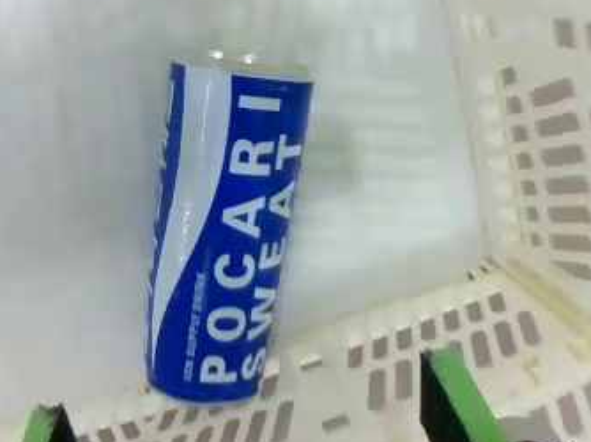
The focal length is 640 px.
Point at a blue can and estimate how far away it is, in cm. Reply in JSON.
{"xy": [236, 108], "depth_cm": 21.6}
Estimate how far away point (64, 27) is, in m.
0.242
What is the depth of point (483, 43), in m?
0.242
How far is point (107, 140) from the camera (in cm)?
25.7
